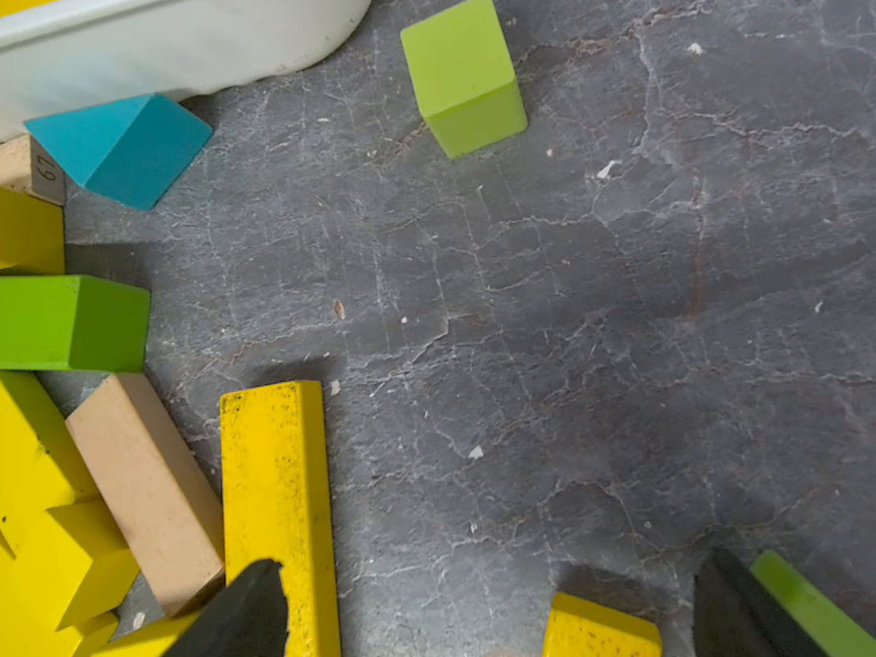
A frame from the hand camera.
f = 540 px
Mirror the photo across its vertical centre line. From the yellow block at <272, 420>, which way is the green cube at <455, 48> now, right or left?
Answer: Left.
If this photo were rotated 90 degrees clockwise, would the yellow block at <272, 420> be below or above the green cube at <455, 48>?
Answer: Above.
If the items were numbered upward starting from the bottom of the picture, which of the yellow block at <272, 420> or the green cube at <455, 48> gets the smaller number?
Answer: The yellow block.
